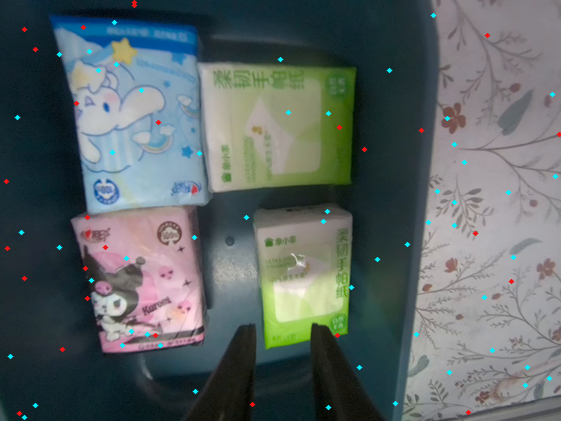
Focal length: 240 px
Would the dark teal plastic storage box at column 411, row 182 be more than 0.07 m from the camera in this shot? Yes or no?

Yes

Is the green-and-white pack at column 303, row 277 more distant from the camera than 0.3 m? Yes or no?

No

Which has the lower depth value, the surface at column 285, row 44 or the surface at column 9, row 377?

surface at column 9, row 377

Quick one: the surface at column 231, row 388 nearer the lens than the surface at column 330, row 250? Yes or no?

Yes

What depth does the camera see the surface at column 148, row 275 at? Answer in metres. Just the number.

0.115

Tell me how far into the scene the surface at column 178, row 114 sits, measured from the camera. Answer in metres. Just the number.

0.101

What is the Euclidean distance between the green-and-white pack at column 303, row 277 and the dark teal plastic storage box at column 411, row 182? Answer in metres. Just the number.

0.062

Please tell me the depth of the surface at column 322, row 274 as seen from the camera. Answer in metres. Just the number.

0.117

